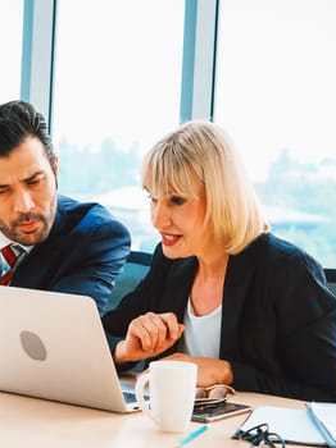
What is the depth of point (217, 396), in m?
1.849
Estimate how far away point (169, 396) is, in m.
1.561
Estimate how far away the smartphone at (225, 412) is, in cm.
171.7
